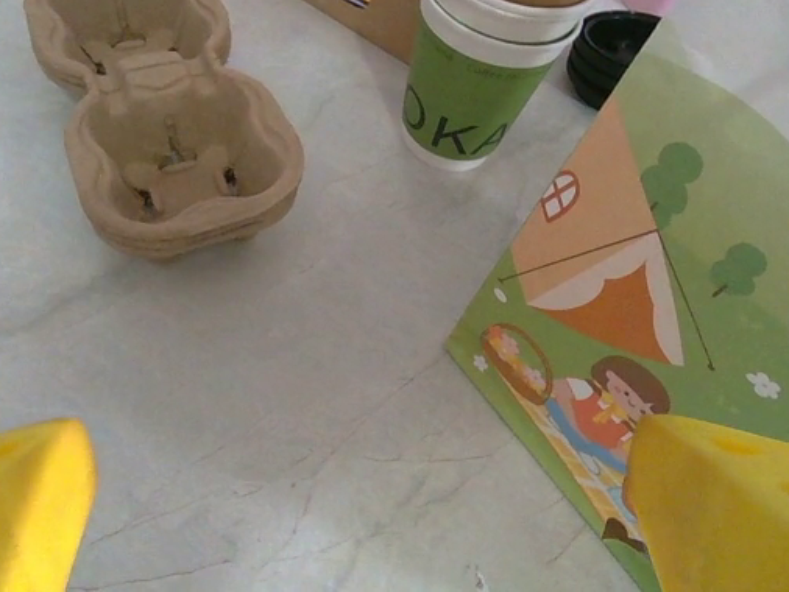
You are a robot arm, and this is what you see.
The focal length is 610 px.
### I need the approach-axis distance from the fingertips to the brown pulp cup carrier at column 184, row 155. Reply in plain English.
Moving straight along its axis, the tool tip reaches the level of the brown pulp cup carrier at column 184, row 155 after 25.6 cm.

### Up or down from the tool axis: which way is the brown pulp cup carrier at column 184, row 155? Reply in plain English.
In gripper coordinates, pointing straight at the brown pulp cup carrier at column 184, row 155 requires the gripper to move down.

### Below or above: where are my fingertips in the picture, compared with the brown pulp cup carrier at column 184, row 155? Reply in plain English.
In the picture, the fingertips are below the brown pulp cup carrier at column 184, row 155.

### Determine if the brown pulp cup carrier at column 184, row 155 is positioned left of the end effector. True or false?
true

